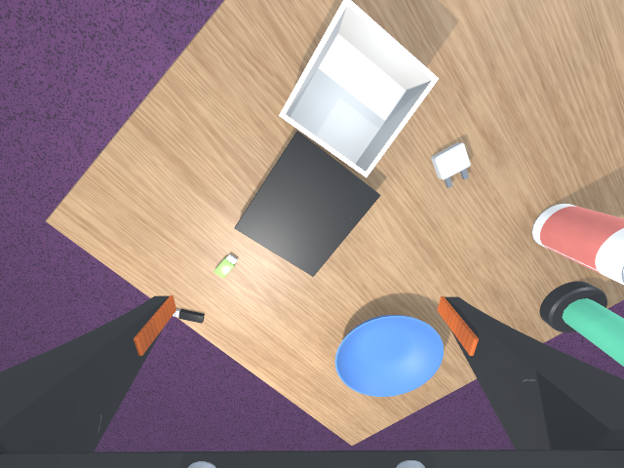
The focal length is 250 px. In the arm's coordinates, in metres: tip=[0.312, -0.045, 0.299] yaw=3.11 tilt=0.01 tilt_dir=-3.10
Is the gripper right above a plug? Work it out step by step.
Plug: pixel (225, 266)
Spot straight below the gripper: (306, 189)
Offset right in the picture ≈ -0.120 m
Offset up in the picture ≈ -0.121 m
Picture right, in the arm's axes = (cos(yaw), sin(yaw)) = (cos(3.11), sin(3.11)) = (-1.000, 0.032)
Picture up, in the arm's axes = (-sin(yaw), cos(yaw)) = (-0.032, -1.000)
Move = offset right · picture right + offset up · picture up = -0.120 · (-1.000, 0.032) + (-0.121) · (-0.032, -1.000) = (0.124, 0.117) m
Target = tip + move = (0.312, -0.045) + (0.124, 0.117) = (0.436, 0.072) m
Length of the move = √(0.124² + 0.117²) = 0.170 m
Lined up (within 0.02 m)? 0.170 ≥ 0.02, so no
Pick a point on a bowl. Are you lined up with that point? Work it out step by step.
Bowl: pixel (389, 356)
Spot straight below the gripper: (306, 189)
Offset right in the picture ≈ 0.150 m
Offset up in the picture ≈ -0.305 m
Picture right, in the arm's axes = (cos(yaw), sin(yaw)) = (cos(3.11), sin(3.11)) = (-1.000, 0.032)
Picture up, in the arm's axes = (-sin(yaw), cos(yaw)) = (-0.032, -1.000)
Move = offset right · picture right + offset up · picture up = 0.150 · (-1.000, 0.032) + (-0.305) · (-0.032, -1.000) = (-0.140, 0.310) m
Target = tip + move = (0.312, -0.045) + (-0.140, 0.310) = (0.172, 0.265) m
Length of the move = √((-0.140)² + 0.310²) = 0.340 m
Lined up (within 0.02 m)? 0.340 ≥ 0.02, so no
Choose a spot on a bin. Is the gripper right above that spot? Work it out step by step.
Bin: pixel (357, 90)
Spot straight below the gripper: (306, 189)
Offset right in the picture ≈ 0.058 m
Offset up in the picture ≈ 0.113 m
Picture right, in the arm's axes = (cos(yaw), sin(yaw)) = (cos(3.11), sin(3.11)) = (-1.000, 0.032)
Picture up, in the arm's axes = (-sin(yaw), cos(yaw)) = (-0.032, -1.000)
Move = offset right · picture right + offset up · picture up = 0.058 · (-1.000, 0.032) + 0.113 · (-0.032, -1.000) = (-0.062, -0.111) m
Target = tip + move = (0.312, -0.045) + (-0.062, -0.111) = (0.250, -0.156) m
Length of the move = √((-0.062)² + (-0.111)²) = 0.127 m
Lined up (within 0.02 m)? 0.127 ≥ 0.02, so no
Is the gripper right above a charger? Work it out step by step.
Charger: pixel (451, 163)
Spot straight below the gripper: (306, 189)
Offset right in the picture ≈ 0.183 m
Offset up in the picture ≈ 0.032 m
Picture right, in the arm's axes = (cos(yaw), sin(yaw)) = (cos(3.11), sin(3.11)) = (-1.000, 0.032)
Picture up, in the arm's axes = (-sin(yaw), cos(yaw)) = (-0.032, -1.000)
Move = offset right · picture right + offset up · picture up = 0.183 · (-1.000, 0.032) + 0.032 · (-0.032, -1.000) = (-0.184, -0.026) m
Target = tip + move = (0.312, -0.045) + (-0.184, -0.026) = (0.128, -0.071) m
Length of the move = √((-0.184)² + (-0.026)²) = 0.186 m
Lined up (within 0.02 m)? 0.186 ≥ 0.02, so no
